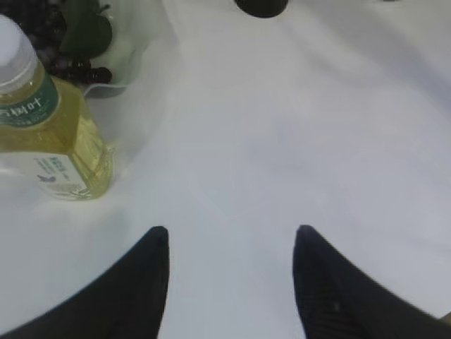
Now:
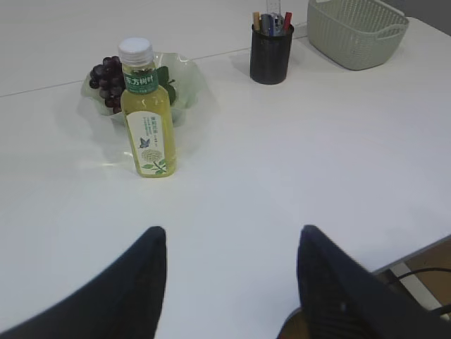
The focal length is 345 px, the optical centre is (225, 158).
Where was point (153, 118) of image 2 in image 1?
[53, 158]
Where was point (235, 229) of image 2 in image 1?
[193, 298]
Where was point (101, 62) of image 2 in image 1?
out of view
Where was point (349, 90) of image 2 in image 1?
[372, 41]
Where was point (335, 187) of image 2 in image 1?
[334, 222]
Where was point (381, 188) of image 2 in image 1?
[393, 226]
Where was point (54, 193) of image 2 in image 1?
out of view
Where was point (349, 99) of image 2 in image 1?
[371, 59]
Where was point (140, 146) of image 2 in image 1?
[41, 180]
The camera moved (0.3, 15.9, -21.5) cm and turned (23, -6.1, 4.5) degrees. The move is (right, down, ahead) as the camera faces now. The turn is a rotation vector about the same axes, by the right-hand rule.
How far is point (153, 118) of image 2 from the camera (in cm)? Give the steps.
Same point in image 1: (53, 158)
Lens distortion: small
Corrected for the turn = (53, 158) rotated by (-23, 6.1, -4.5) degrees = (90, 314)
Shift in y = 314 - 118 = 196 px
Pixels from centre = 314 - 158 = 156 px
Depth = (focal length * move down - pixels from centre * move ahead) / shift = (345 * 15.9 - 156 * (-21.5)) / 196 = (5485.5 - (-3354)) / 196 = 8839.5 / 196 = 45.1 cm
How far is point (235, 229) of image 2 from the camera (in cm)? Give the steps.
Same point in image 1: (193, 298)
Lens distortion: small
Corrected for the turn = (193, 298) rotated by (-23, 6.1, -4.5) degrees = (247, 505)
Shift in y = 505 - 229 = 276 px
Pixels from centre = 505 - 158 = 347 px
Depth = (focal length * move down - pixels from centre * move ahead) / shift = (345 * 15.9 - 347 * (-21.5)) / 276 = (5485.5 - (-7460.5)) / 276 = 12946 / 276 = 46.9 cm
